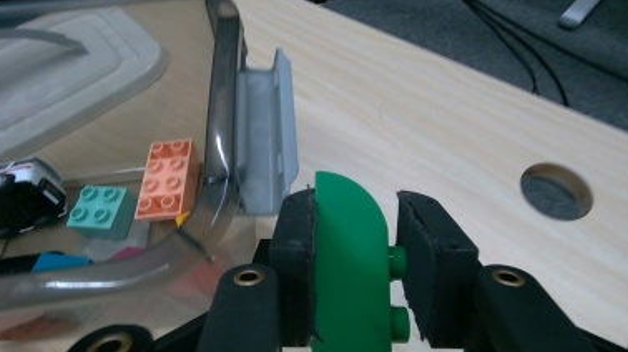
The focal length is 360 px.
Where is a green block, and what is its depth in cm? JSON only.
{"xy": [359, 324], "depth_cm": 8.6}
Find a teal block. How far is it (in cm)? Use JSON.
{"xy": [100, 218], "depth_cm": 23.6}
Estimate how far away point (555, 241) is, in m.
0.243
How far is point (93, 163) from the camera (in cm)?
29.5
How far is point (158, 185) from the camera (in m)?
0.251
